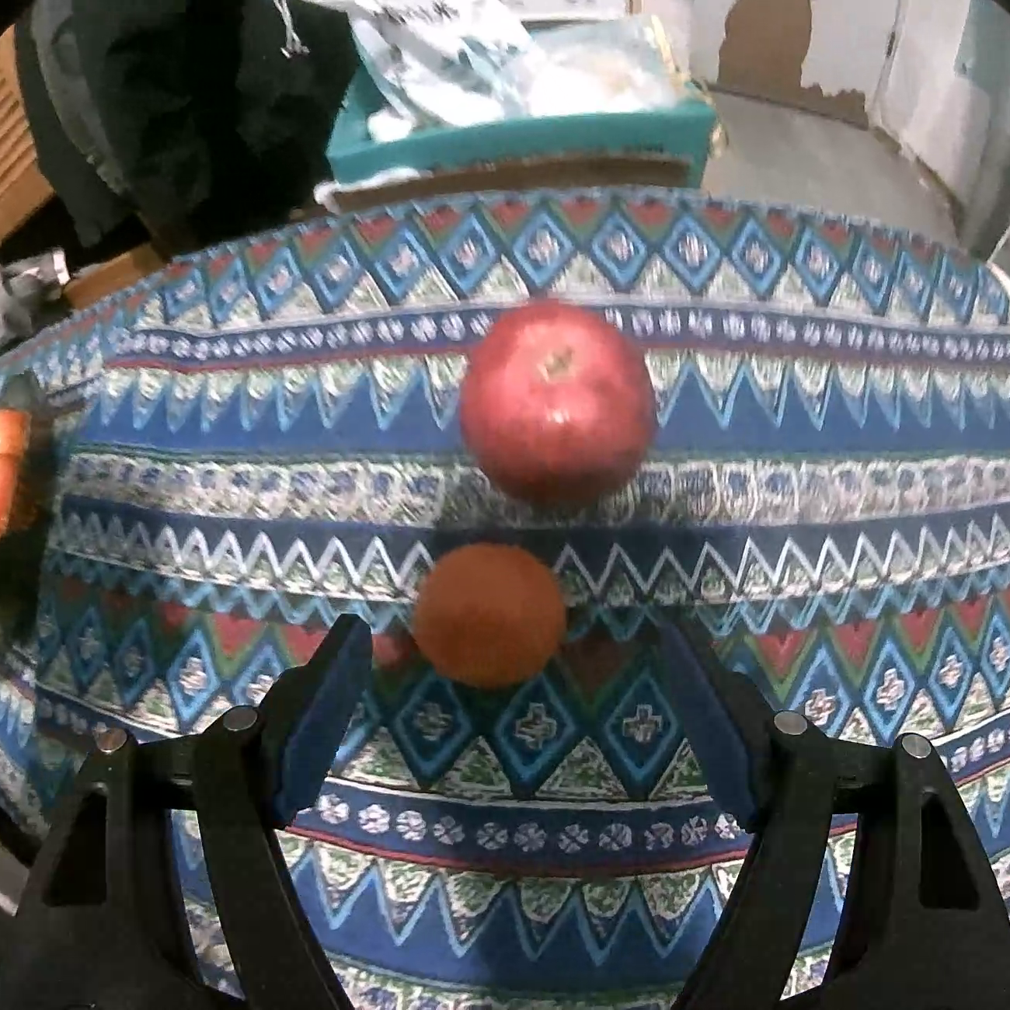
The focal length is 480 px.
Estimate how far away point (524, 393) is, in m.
0.137
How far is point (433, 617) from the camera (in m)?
0.135
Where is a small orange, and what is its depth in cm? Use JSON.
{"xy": [487, 614], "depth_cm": 13.0}
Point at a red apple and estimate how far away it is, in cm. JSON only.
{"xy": [557, 405], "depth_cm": 13.4}
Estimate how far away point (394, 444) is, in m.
0.195
